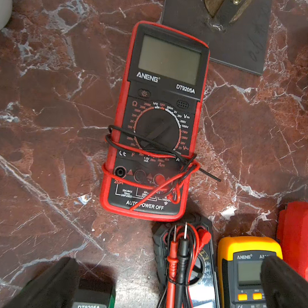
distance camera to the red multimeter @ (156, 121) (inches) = 8
